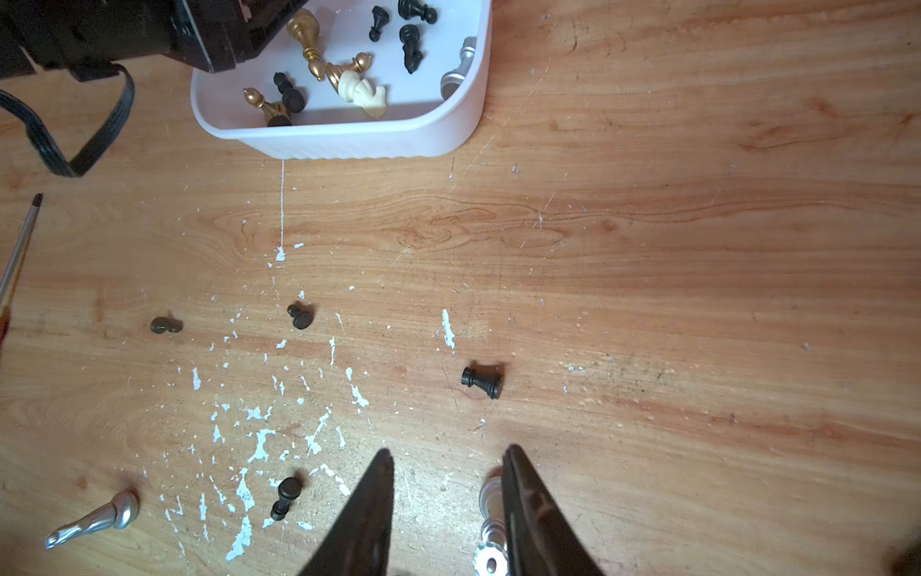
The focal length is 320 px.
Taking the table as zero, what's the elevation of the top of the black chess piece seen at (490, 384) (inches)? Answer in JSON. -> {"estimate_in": 0.6}
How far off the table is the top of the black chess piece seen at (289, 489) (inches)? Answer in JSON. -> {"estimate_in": 0.7}
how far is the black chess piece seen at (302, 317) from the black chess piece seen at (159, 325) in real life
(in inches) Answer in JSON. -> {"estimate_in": 6.5}
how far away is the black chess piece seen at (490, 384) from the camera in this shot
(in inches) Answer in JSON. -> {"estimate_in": 8.7}
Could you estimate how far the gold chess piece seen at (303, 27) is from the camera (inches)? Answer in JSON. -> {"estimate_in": 11.7}
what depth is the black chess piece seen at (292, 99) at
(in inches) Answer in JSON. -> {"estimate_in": 11.8}
